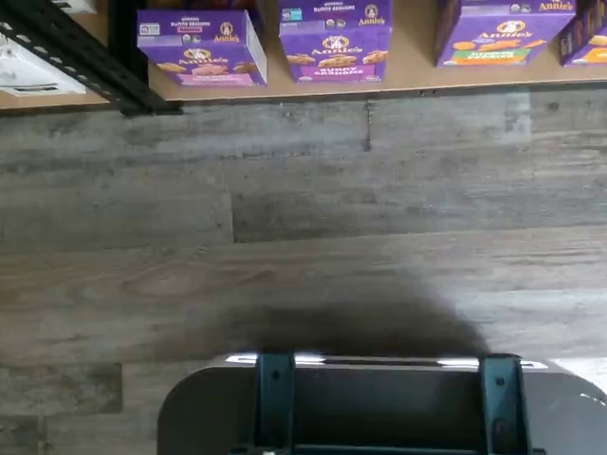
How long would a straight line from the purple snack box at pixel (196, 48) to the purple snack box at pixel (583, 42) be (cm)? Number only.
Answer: 52.8
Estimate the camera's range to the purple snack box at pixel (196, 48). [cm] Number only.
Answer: 72.5
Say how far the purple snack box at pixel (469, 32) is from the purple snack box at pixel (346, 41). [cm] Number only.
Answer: 16.3
